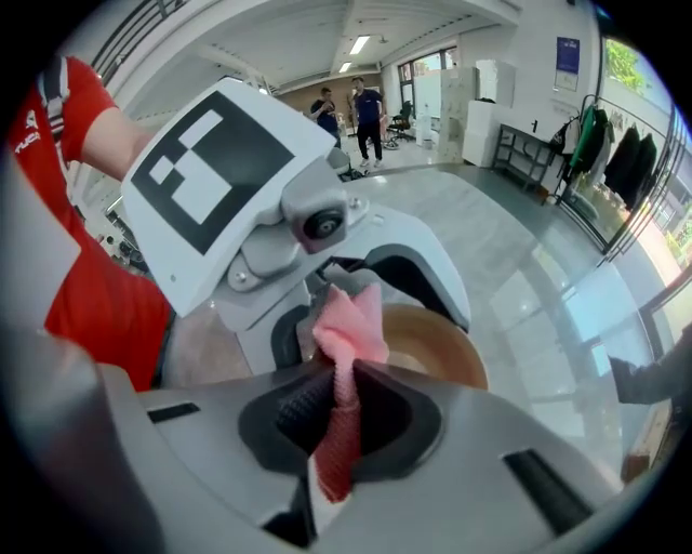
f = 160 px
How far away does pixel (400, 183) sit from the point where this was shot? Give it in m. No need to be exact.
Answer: 0.37 m
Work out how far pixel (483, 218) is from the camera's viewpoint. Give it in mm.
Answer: 259 mm
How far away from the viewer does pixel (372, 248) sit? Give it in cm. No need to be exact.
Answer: 11 cm
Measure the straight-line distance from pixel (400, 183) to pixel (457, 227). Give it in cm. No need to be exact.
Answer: 20 cm
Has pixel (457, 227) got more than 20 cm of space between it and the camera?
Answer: yes
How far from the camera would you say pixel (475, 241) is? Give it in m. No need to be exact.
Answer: 0.23 m
